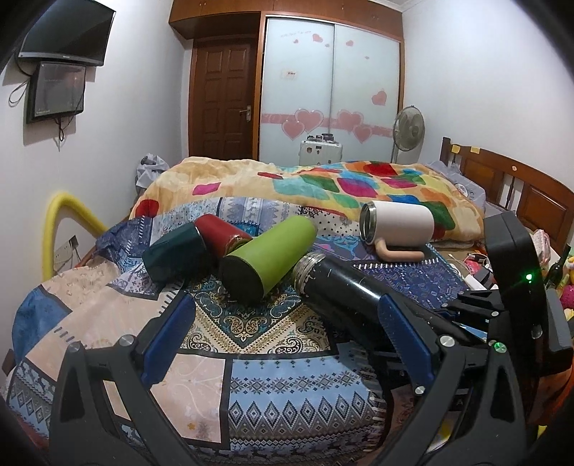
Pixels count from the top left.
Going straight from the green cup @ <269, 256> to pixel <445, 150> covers 183 cm.
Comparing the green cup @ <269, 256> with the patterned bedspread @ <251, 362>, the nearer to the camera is the patterned bedspread.
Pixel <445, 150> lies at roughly 135 cm from the camera.
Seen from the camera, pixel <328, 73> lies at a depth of 176 cm.
